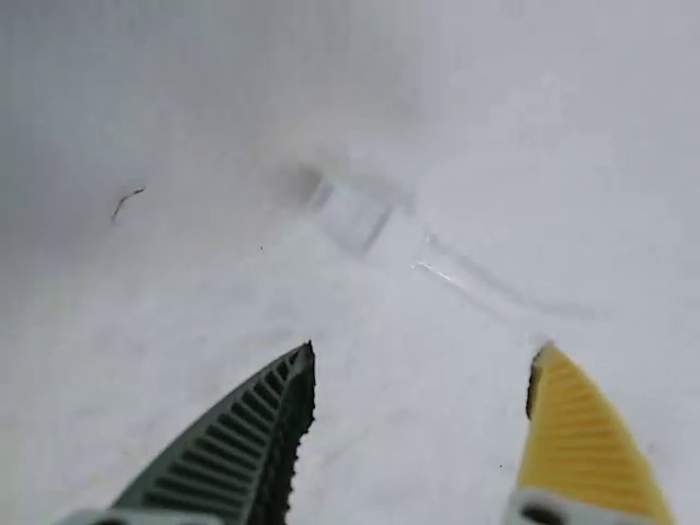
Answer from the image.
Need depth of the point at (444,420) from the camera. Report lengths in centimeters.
21.0 cm.
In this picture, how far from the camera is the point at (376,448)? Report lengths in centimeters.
20.4 cm.
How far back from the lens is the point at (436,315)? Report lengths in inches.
8.0 in.
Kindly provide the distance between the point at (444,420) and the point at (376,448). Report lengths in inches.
1.2 in.
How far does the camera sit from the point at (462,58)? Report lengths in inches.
7.8 in.
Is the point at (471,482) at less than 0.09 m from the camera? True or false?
False.
